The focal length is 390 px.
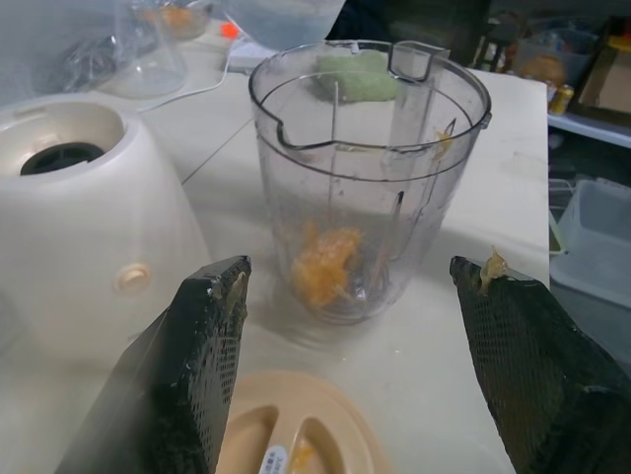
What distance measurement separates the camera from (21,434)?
0.247 metres

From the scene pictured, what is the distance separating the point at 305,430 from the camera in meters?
0.232

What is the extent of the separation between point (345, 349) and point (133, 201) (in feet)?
0.595

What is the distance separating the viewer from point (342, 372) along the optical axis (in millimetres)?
282

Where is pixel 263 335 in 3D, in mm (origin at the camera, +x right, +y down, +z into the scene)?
(-39, 74, 302)

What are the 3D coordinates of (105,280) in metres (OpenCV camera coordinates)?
(-0.128, 0.025, 0.237)

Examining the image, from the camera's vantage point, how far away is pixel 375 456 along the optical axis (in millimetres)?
232

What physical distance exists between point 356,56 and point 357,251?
13.1 centimetres

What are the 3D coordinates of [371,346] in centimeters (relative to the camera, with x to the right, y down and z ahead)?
(4.4, 8.2, 29.8)

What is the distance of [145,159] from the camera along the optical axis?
234 mm

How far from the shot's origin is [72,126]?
0.822 ft

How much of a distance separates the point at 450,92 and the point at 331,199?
0.366ft

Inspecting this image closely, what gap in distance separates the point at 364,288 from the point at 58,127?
0.226 metres

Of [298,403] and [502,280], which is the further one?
[298,403]

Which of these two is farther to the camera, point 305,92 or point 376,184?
point 305,92

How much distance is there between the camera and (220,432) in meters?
0.072

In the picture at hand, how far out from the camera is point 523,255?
0.372 meters

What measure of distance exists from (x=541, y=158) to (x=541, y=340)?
0.517m

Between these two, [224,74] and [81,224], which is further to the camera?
[224,74]

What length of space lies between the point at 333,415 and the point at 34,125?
0.851ft

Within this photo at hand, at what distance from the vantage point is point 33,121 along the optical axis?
23.8 centimetres

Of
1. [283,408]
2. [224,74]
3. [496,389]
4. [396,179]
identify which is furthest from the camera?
[224,74]

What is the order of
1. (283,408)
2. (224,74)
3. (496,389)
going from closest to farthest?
(496,389) < (283,408) < (224,74)
